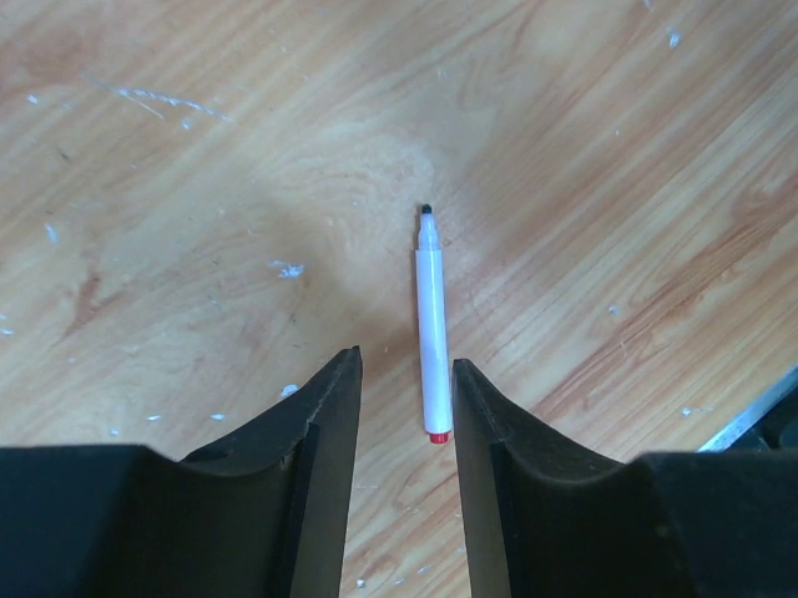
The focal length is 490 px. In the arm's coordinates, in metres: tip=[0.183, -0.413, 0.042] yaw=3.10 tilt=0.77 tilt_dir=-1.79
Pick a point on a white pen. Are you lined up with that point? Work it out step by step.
White pen: at (437, 389)
Spot straight below the gripper: (392, 344)
Gap right in the image ~ 0.016 m
Gap up in the image ~ -0.015 m
Image right, in the arm's axes = (cos(yaw), sin(yaw)) = (cos(3.10), sin(3.10)) = (-0.999, 0.042)
Image up, in the arm's axes = (-sin(yaw), cos(yaw)) = (-0.042, -0.999)
Move = gap right * image right + gap up * image up = 0.016 * (-0.999, 0.042) + (-0.015) * (-0.042, -0.999) = (-0.015, 0.016) m
Target = tip + move = (0.183, -0.413) + (-0.015, 0.016) = (0.168, -0.397) m
Distance to move = sqrt((-0.015)**2 + 0.016**2) = 0.022 m
Lined up (within 0.02 m)? 0.022 >= 0.02, so no
